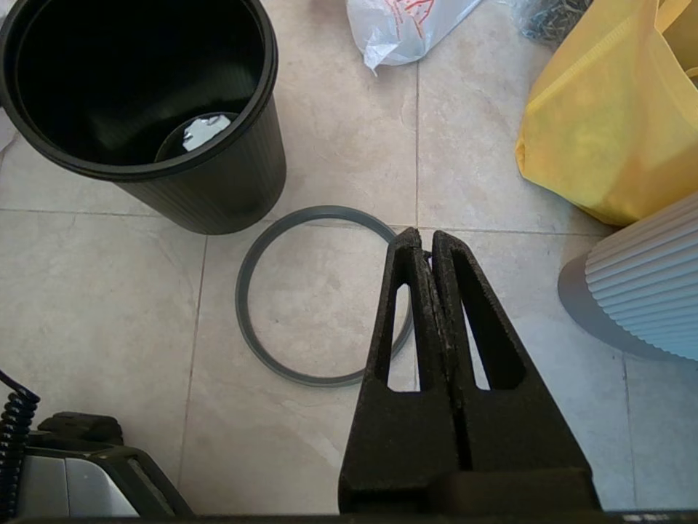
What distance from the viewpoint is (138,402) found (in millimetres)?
646

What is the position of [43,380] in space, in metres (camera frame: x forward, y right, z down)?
(0.657, -0.402, 0.158)

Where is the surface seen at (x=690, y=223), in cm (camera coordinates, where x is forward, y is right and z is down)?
(38.8, 30.4, -3.5)

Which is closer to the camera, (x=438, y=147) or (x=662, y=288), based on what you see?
(x=662, y=288)

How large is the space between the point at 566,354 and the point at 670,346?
0.142 metres

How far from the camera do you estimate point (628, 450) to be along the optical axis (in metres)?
0.612

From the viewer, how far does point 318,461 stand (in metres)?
0.623

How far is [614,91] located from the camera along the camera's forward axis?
1.706ft

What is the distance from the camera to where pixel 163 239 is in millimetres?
697

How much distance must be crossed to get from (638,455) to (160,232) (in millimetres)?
744

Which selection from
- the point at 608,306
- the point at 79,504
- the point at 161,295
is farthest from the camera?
the point at 161,295

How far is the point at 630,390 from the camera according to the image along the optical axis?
63.0 cm

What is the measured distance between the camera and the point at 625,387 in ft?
2.073

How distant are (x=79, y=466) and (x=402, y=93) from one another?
62.4 cm

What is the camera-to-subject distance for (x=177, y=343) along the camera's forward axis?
66.2 cm

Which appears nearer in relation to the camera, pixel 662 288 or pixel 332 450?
pixel 662 288

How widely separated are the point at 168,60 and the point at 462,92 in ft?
1.400
